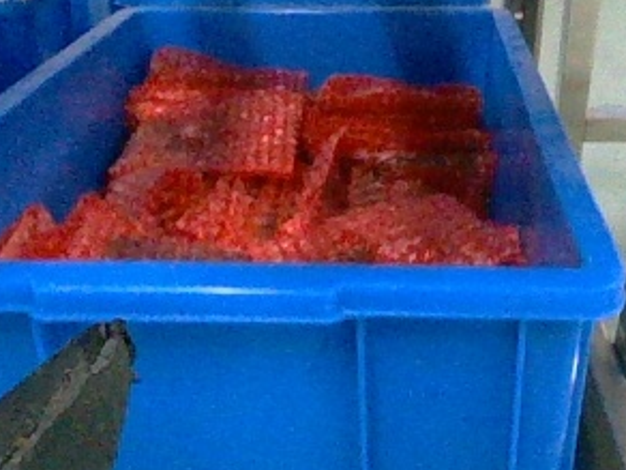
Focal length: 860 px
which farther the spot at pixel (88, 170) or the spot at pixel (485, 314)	The spot at pixel (88, 170).
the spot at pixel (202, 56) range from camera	77.7 cm.
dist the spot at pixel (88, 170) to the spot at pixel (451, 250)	31.5 cm.
